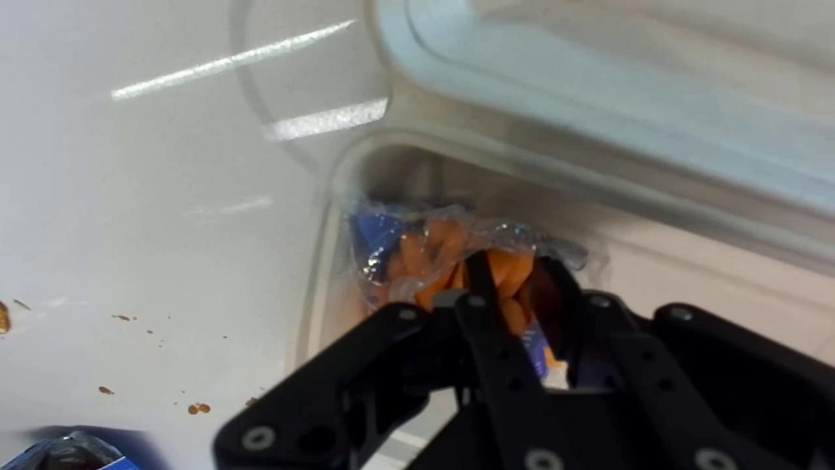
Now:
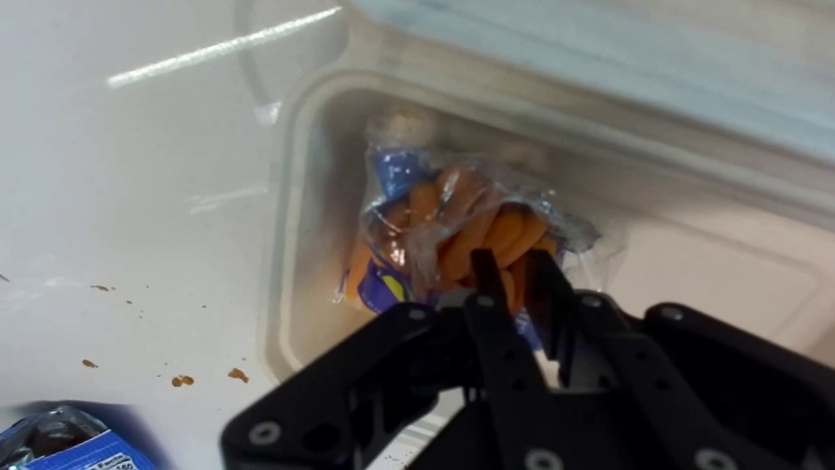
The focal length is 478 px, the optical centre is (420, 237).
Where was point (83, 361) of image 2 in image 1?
[100, 388]
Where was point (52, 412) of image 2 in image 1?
[65, 438]
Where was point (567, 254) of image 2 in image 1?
hidden
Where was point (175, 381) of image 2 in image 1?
[191, 409]
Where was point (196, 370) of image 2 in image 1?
[212, 398]
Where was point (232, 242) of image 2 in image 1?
[256, 276]
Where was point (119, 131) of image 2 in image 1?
[147, 168]
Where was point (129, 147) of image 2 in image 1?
[157, 183]
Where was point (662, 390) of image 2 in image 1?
on the gripper
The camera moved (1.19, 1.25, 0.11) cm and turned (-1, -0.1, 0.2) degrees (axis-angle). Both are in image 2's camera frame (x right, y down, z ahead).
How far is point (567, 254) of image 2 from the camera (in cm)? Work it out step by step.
Same point in image 1: hidden, so can't triangulate
Depth by eye ~ 18.6 cm
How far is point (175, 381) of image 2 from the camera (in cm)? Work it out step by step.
Same point in image 1: (191, 409)
Lens distortion: small
Corrected for the turn = (191, 409) rotated by (1, 0.1, -0.2) degrees = (194, 400)
Parallax in x = 194 - 175 = 19 px
Pixels from centre = 194 - 420 = -226 px
Depth = (focal length * move right - pixels from centre * move ahead) / parallax = (478 * 1.19 - (-226) * 0.11) / 19 = (568.82 - (-24.86)) / 19 = 593.68 / 19 = 31.2 cm
